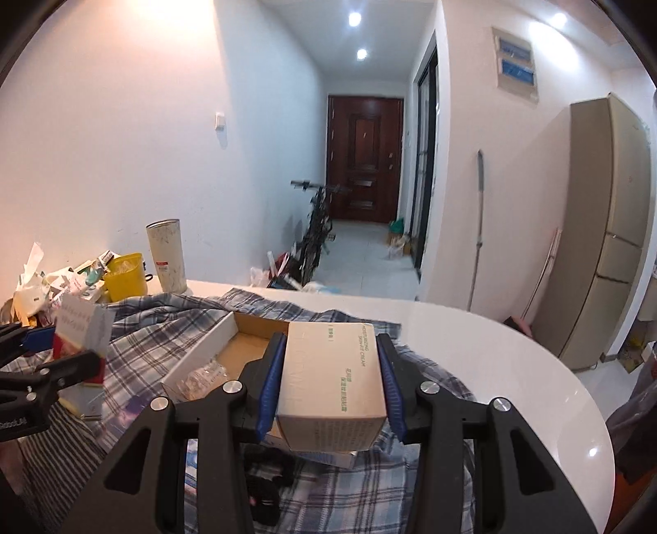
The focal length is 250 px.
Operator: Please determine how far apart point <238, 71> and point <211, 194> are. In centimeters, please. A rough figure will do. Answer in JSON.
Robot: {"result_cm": 83}
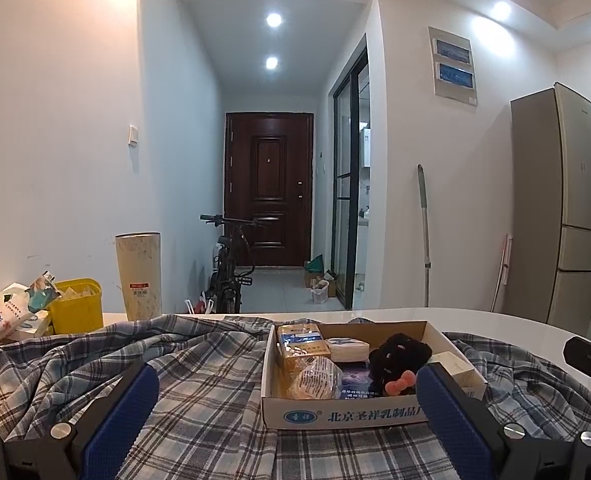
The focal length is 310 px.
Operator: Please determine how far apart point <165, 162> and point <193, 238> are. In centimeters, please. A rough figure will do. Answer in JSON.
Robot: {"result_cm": 91}
